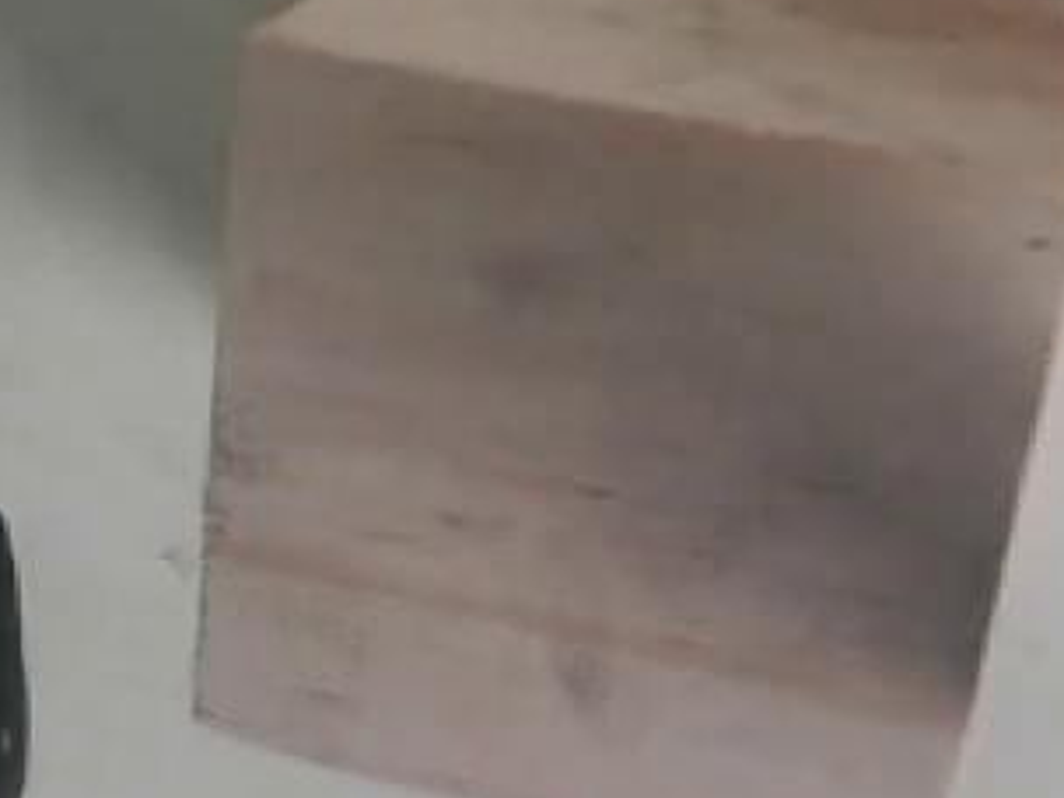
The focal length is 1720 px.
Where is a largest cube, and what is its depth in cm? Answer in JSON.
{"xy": [652, 250], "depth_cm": 11.9}
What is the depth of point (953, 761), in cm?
12.5
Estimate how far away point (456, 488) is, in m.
0.128
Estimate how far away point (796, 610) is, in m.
0.124
